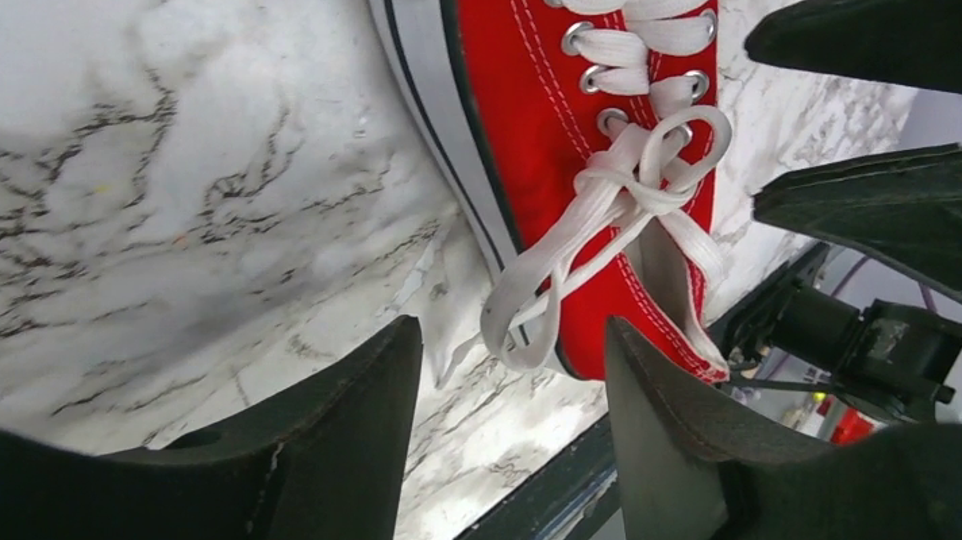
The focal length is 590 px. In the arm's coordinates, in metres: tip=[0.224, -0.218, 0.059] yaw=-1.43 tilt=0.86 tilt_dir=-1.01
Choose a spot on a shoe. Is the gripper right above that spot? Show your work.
Shoe: pixel (547, 18)
Where the gripper would land: (505, 324)
Offset right in the picture ≈ 0.027 m
Offset up in the picture ≈ 0.069 m
Picture right, in the arm's axes = (cos(yaw), sin(yaw)) = (cos(-1.43), sin(-1.43)) = (0.140, -0.990)
Picture up, in the arm's axes = (-sin(yaw), cos(yaw)) = (0.990, 0.140)
Move = offset right × picture right + offset up × picture up = 0.027 × (0.140, -0.990) + 0.069 × (0.990, 0.140) = (0.072, -0.017) m
Goal = tip + move = (0.224, -0.218) + (0.072, -0.017) = (0.296, -0.235) m
Length of the move = √(0.072² + (-0.017)²) = 0.074 m
Lined up (within 0.02 m)? 0.074 ≥ 0.02, so no
